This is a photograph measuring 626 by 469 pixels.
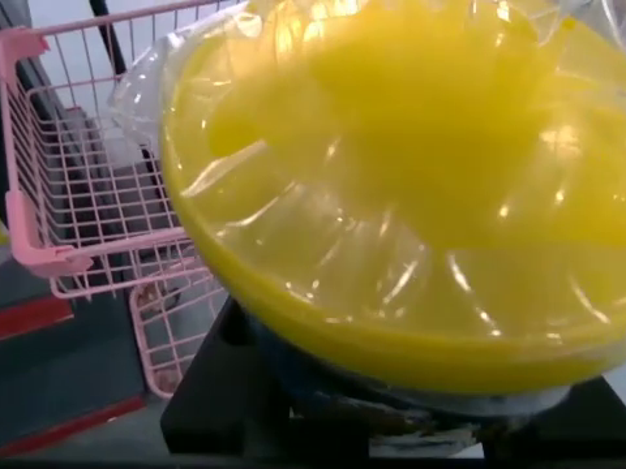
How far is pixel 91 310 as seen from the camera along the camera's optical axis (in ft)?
3.113

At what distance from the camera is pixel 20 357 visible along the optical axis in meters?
0.894

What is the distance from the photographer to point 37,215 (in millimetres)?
409

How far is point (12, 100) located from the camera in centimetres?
45.9

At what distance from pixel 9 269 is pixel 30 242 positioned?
0.868 ft

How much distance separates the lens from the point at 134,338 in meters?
0.939

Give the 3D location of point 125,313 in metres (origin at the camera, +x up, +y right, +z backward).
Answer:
(-0.172, -0.404, -0.956)

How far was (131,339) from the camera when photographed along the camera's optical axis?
36.77 inches

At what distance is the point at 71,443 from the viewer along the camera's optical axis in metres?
0.893

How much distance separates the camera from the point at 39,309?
0.571 m

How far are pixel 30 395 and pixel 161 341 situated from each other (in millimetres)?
249

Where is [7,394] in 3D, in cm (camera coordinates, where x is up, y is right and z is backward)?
(-30.9, -58.9, -86.6)

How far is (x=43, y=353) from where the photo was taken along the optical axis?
2.957 feet

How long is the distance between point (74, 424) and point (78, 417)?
1.4cm

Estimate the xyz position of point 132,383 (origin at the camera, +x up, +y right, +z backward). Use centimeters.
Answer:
(-30.5, -36.6, -89.6)
